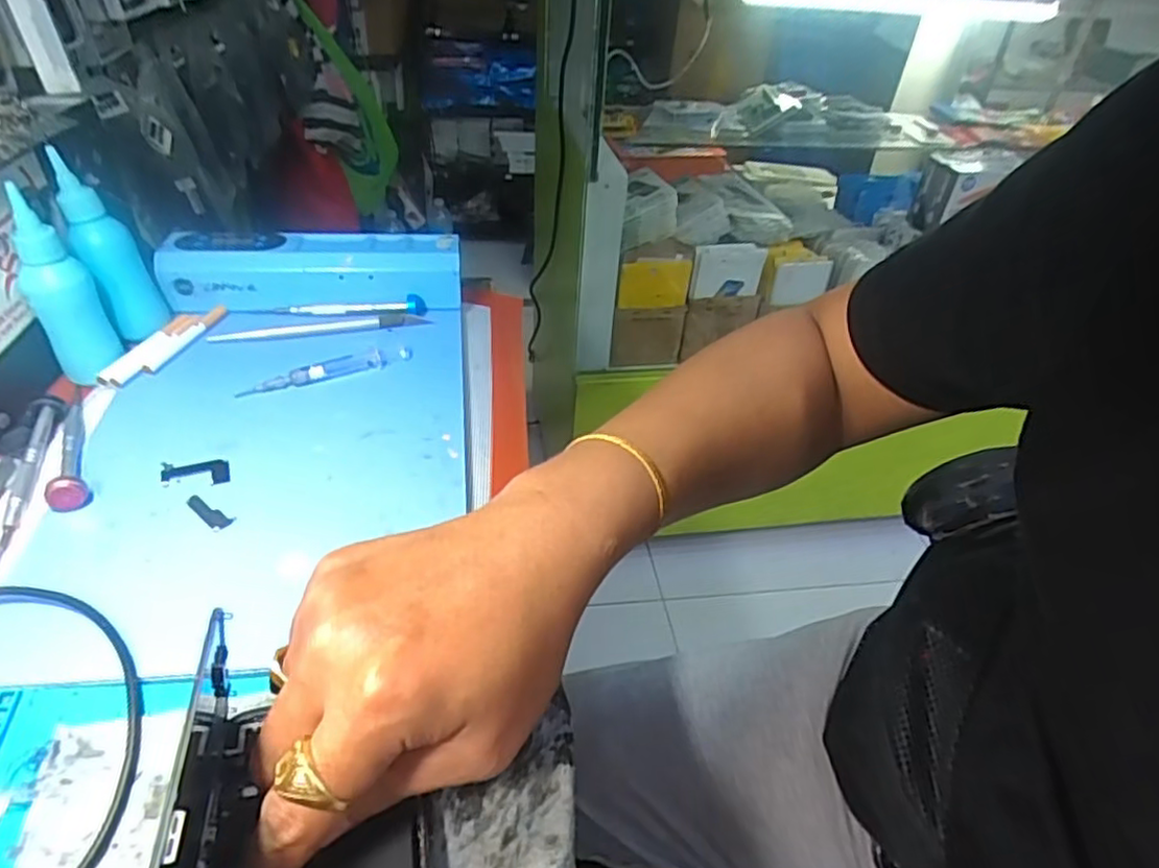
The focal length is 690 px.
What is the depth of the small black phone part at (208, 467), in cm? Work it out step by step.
Edge pixels: (160, 477), (230, 470)
True span ≈ 3.8 cm
Apparent span = √((230 − 160)² + (477 − 470)²) = 70 px
Distance from the camera = focal length × true span / apparent span = 690 × 3.8 / 70 = 37.5 cm
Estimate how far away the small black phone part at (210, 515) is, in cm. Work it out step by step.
Edge pixels: (187, 500), (228, 527)
True span ≈ 2.5 cm
Apparent span = √((228 − 187)² + (527 − 500)²) = 49 px
Distance from the camera = focal length × true span / apparent span = 690 × 2.5 / 49 = 35.2 cm
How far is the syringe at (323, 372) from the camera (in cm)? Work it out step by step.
Edge pixels: (236, 394), (412, 353)
True span ≈ 11.8 cm
Apparent span = √((412 − 236)² + (394 − 353)²) = 181 px
Distance from the camera = focal length × true span / apparent span = 690 × 11.8 / 181 = 45.0 cm
